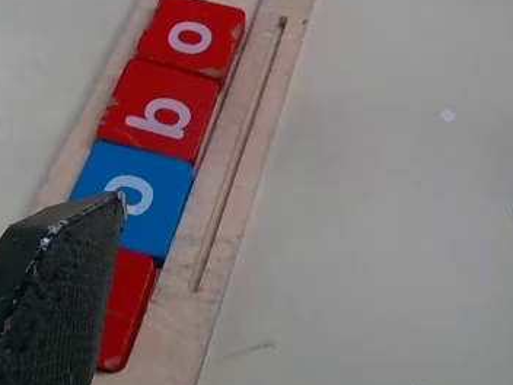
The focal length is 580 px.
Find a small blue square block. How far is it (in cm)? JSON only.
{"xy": [155, 183], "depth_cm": 17.0}
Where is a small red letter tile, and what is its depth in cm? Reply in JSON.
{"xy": [161, 107], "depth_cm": 18.2}
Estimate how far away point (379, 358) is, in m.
0.16
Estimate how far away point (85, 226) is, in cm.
8.5
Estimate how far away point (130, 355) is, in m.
0.15
